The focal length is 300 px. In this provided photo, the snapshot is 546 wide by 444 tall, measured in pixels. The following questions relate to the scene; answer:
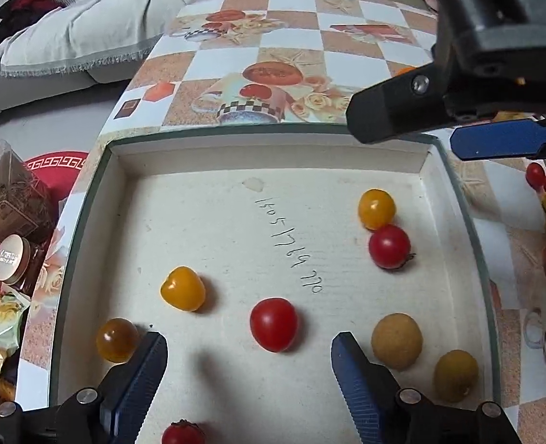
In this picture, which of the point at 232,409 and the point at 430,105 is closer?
the point at 430,105

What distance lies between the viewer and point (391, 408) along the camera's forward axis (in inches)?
2.60

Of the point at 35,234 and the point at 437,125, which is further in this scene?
the point at 35,234

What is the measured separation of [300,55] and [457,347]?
0.284m

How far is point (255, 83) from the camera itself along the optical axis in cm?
24.4

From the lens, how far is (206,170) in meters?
0.190

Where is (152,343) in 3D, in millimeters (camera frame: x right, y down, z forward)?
(-43, 43, 93)

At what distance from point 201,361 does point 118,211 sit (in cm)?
11.0

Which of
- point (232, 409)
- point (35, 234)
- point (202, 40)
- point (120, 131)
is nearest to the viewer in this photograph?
point (232, 409)

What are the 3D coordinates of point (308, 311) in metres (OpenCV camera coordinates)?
(0.018, 0.044, 0.144)

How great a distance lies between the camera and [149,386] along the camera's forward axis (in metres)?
0.082

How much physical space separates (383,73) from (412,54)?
8.1cm

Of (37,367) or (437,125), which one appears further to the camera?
(37,367)

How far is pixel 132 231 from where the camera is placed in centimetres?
16.8

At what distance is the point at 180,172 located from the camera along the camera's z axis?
0.190 m

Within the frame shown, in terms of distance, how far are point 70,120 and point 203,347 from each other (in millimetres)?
1409

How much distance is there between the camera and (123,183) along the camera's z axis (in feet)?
0.595

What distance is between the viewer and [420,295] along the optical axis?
14.8cm

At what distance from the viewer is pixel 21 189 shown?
33.2 centimetres

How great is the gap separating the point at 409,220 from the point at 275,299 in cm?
10.1

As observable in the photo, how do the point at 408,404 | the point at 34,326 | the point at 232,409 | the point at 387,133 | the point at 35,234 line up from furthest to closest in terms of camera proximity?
the point at 35,234
the point at 34,326
the point at 232,409
the point at 387,133
the point at 408,404

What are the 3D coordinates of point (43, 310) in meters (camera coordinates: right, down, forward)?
(-0.149, 0.053, 0.145)

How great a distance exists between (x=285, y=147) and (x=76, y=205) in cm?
15.4
